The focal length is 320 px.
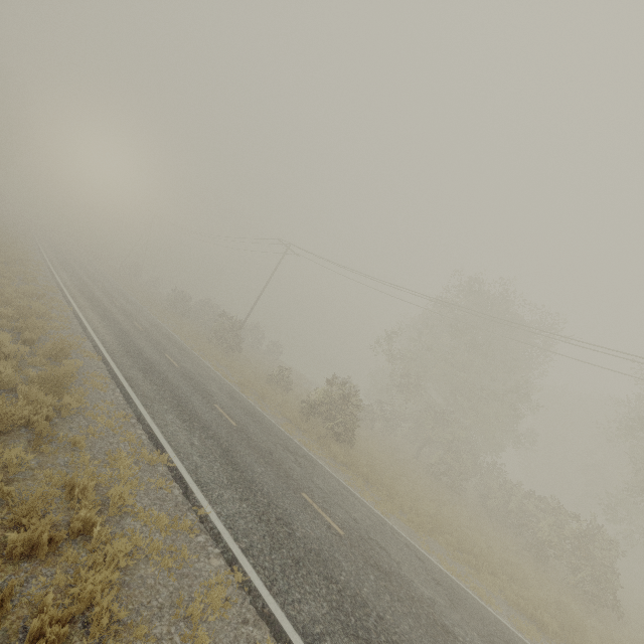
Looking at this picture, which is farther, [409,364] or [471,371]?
[409,364]

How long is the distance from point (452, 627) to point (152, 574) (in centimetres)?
695

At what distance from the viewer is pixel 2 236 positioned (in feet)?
88.8

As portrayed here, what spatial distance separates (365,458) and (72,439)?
1503 centimetres

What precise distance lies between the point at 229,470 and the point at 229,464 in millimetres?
343

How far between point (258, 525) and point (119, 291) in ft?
103

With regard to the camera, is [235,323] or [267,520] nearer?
[267,520]

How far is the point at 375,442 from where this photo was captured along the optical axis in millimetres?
24484

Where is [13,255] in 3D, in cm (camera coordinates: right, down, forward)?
(-2031, -441, 2120)

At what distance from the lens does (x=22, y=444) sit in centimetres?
601

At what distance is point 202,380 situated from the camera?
16594 millimetres

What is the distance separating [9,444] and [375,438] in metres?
23.1

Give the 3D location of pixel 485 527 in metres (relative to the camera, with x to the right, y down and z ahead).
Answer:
(8.70, 10.95, 17.14)

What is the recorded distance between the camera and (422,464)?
82.3 feet

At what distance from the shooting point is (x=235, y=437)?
11.8 meters

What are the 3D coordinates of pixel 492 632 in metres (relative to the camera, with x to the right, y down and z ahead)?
(4.39, 7.99, 8.29)

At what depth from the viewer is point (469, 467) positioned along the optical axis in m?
22.1

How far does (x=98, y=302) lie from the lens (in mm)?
21922

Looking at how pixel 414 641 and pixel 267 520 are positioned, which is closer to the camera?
pixel 414 641

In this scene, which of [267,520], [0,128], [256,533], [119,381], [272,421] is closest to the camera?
[256,533]

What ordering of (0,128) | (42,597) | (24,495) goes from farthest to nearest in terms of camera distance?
(0,128) > (24,495) > (42,597)

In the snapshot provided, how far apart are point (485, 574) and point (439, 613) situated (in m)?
5.40
